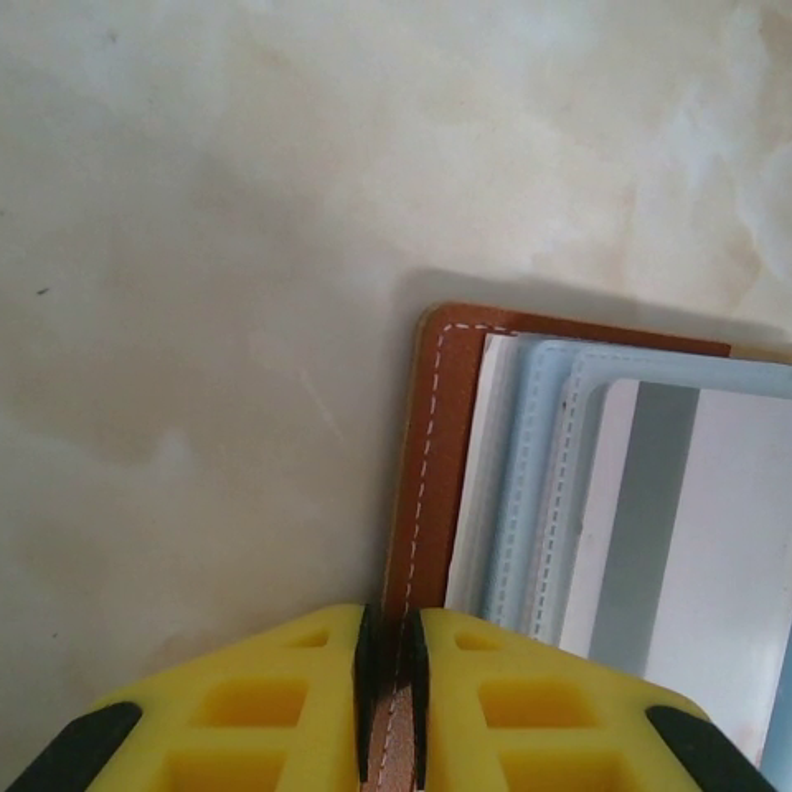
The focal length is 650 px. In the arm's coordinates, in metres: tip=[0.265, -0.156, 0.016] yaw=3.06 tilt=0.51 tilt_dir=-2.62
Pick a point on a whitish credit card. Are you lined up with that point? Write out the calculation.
Whitish credit card: at (713, 545)
Where the gripper would land: (394, 638)
Offset right in the picture ≈ 0.055 m
Offset up in the picture ≈ 0.007 m
Picture right, in the arm's axes = (cos(yaw), sin(yaw)) = (cos(3.06), sin(3.06)) = (-0.997, 0.082)
Picture up, in the arm's axes = (-sin(yaw), cos(yaw)) = (-0.082, -0.997)
Move = offset right × picture right + offset up × picture up = 0.055 × (-0.997, 0.082) + 0.007 × (-0.082, -0.997) = (-0.055, -0.002) m
Target = tip + move = (0.265, -0.156) + (-0.055, -0.002) = (0.210, -0.158) m
Distance to move = √((-0.055)² + (-0.002)²) = 0.055 m
Lined up (within 0.02 m)? 0.055 ≥ 0.02, so no
